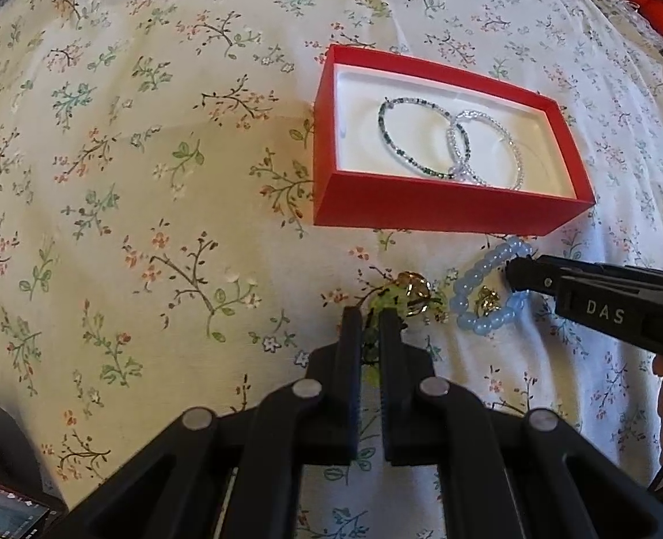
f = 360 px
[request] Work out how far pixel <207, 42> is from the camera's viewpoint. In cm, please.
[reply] Approximately 22.5 centimetres.
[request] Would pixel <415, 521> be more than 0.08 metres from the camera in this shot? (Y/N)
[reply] Y
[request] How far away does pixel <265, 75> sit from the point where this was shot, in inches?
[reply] The depth is 8.8 inches.
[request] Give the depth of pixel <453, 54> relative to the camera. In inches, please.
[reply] Depth: 10.7 inches.
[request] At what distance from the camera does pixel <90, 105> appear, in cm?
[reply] Maybe 21.0 centimetres.
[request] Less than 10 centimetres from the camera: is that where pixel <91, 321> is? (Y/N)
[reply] N
